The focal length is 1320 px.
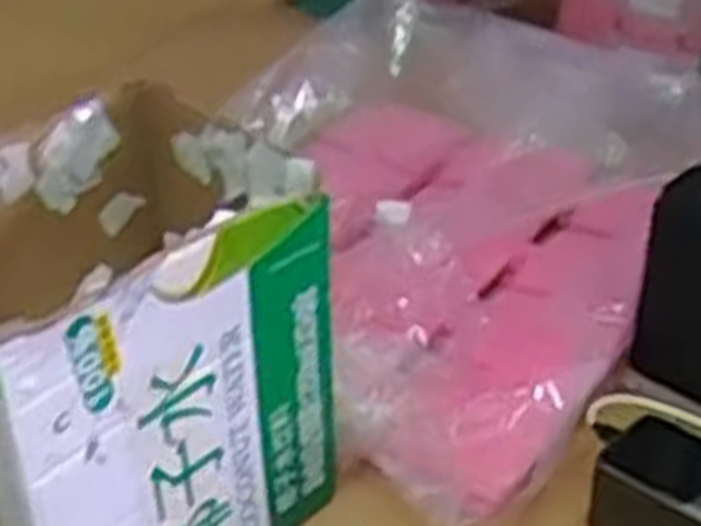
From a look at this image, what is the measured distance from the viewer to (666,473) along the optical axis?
0.669m

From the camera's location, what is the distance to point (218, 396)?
0.604 metres

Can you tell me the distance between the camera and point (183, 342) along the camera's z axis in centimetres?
57.0

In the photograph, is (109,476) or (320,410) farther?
(320,410)

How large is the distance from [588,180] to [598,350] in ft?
0.729

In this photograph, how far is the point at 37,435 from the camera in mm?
521

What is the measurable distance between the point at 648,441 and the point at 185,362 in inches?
10.21

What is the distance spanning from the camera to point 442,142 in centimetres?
93.2

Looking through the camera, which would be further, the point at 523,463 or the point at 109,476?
the point at 523,463

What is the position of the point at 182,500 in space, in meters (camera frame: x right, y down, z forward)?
(-0.078, 0.110, 0.613)

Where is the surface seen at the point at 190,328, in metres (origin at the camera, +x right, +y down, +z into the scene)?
(-0.068, 0.028, 0.569)

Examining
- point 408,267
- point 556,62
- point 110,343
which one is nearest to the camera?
point 110,343

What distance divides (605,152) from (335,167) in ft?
0.649

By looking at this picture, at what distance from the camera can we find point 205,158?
0.650 metres

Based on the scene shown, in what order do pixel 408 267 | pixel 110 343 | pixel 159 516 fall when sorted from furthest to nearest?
1. pixel 408 267
2. pixel 159 516
3. pixel 110 343

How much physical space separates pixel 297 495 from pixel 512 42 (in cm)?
41.5

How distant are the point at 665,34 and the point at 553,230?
1.635 metres

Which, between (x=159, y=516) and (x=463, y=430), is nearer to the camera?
(x=159, y=516)

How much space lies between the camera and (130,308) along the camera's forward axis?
0.537 meters

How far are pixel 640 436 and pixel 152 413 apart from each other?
0.880 feet

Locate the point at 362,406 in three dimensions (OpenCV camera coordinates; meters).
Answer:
(0.006, 0.077, 0.706)

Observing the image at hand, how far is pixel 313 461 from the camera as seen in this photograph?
68.5 cm

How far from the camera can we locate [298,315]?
628mm
